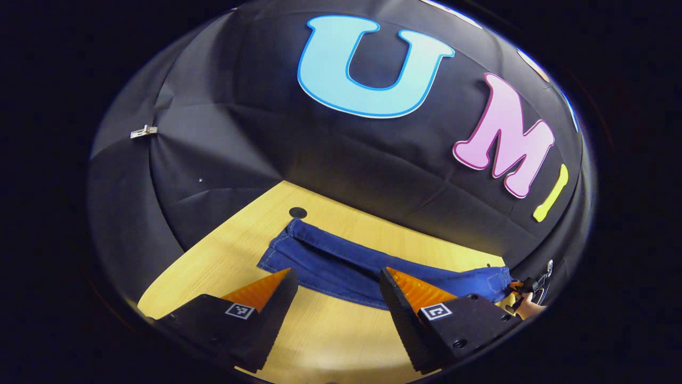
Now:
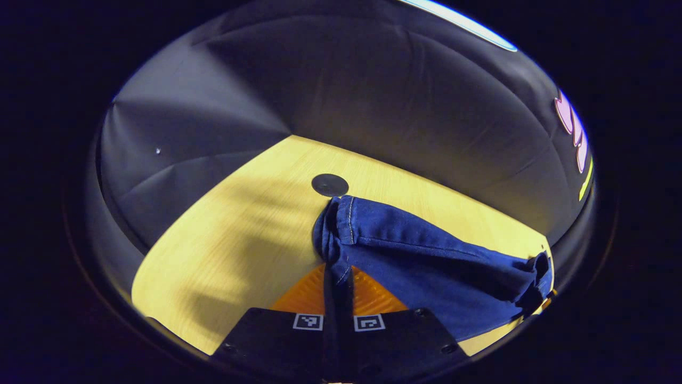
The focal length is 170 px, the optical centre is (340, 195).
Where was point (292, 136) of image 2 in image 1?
[283, 181]
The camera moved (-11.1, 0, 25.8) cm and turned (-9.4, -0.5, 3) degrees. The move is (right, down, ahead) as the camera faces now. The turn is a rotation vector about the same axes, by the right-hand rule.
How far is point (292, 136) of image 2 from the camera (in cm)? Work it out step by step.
Same point in image 1: (283, 181)
Lens distortion: too large to triangulate
Depth by eye ≈ 33.9 cm
